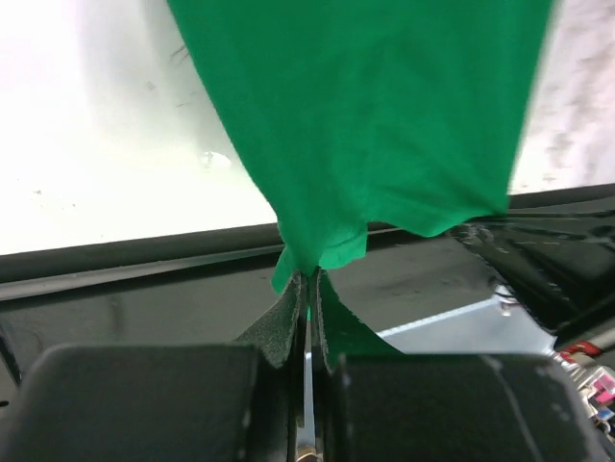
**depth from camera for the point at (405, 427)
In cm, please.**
3 centimetres.

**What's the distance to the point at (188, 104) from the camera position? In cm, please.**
17 centimetres.

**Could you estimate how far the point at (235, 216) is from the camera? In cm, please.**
22 centimetres.

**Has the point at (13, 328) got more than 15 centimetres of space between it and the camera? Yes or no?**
Yes.

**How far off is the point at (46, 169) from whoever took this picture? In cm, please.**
16 centimetres.

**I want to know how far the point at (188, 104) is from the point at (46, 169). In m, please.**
0.07 metres.

